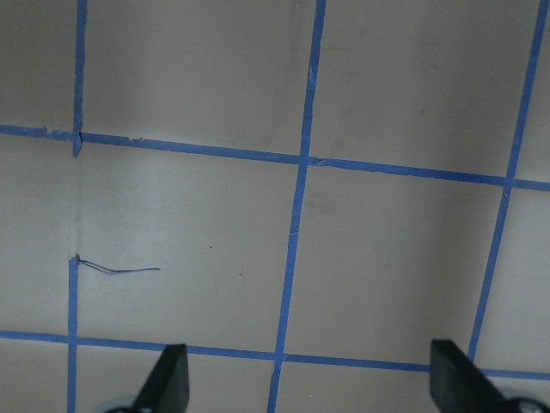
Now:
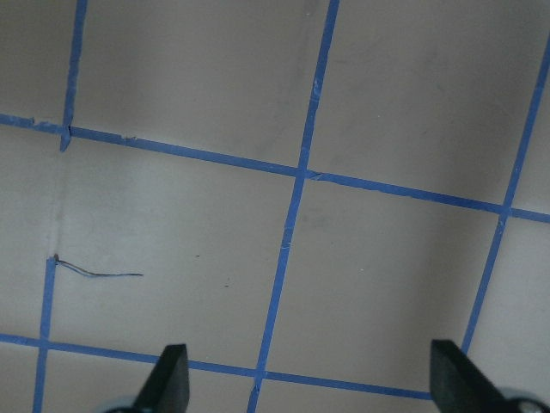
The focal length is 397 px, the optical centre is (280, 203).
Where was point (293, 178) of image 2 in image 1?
[296, 166]
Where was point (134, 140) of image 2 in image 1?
[141, 141]
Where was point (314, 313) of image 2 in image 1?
[327, 295]
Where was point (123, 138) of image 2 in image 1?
[130, 139]
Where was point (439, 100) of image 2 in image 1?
[434, 78]
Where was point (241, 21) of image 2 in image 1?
[234, 18]
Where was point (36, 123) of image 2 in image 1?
[49, 132]
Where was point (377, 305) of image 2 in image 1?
[388, 284]
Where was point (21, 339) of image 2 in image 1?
[51, 337]
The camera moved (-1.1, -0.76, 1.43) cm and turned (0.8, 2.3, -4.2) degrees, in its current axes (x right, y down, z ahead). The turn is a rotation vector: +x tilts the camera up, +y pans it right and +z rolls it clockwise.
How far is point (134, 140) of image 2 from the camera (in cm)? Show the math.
Same point in image 1: (141, 141)
Lens distortion: small
Without the rotation = (141, 141) rotated by (-0.8, -2.3, 4.2) degrees = (128, 135)
Parallax in x = 128 - 134 = -6 px, too small to triangulate
Depth by eye ≈ 41.2 cm
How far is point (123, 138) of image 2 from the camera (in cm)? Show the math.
Same point in image 1: (130, 139)
Lens distortion: small
Without the rotation = (130, 139) rotated by (-0.8, -2.3, 4.2) degrees = (117, 132)
Parallax in x = 117 - 123 = -6 px, too small to triangulate
Depth by eye ≈ 41.0 cm
